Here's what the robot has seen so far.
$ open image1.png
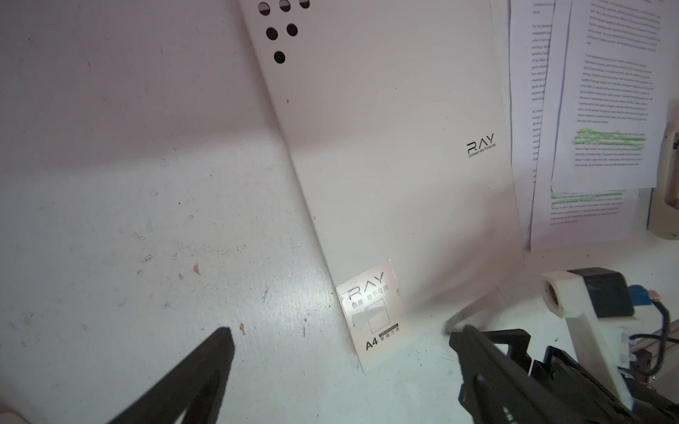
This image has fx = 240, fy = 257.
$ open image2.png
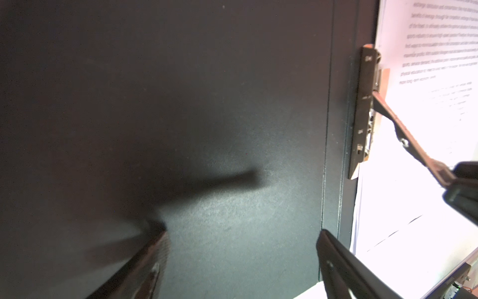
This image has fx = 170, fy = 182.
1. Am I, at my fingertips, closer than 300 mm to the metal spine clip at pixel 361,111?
Yes.
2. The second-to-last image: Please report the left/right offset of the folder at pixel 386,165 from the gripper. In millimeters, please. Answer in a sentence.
The lateral shift required before the jaws line up with the folder at pixel 386,165 is 45 mm right.
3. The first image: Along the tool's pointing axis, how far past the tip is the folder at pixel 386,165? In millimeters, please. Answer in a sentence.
Along where the gripper points, the separation between its tips and the folder at pixel 386,165 is 159 mm.
